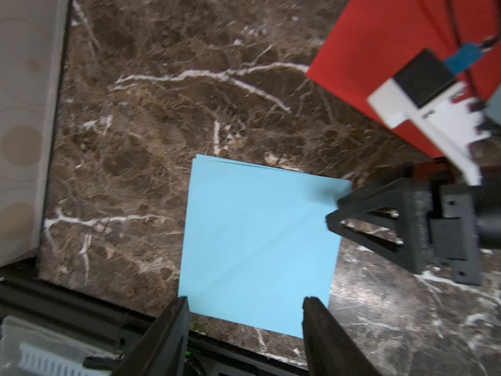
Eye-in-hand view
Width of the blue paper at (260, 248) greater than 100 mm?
Yes.
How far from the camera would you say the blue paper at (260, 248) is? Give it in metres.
About 0.260 m.
